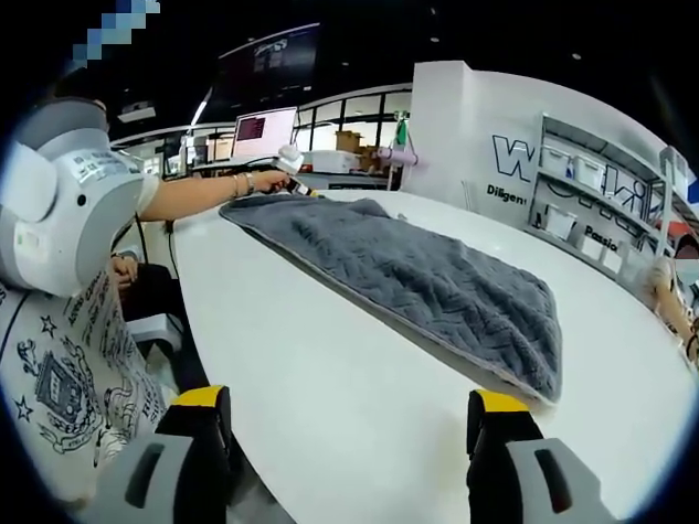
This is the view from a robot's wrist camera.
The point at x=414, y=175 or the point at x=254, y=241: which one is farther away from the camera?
The point at x=414, y=175
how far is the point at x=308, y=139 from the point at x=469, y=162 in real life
Roughly 4.27 m
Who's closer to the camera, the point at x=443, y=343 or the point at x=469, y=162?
The point at x=443, y=343
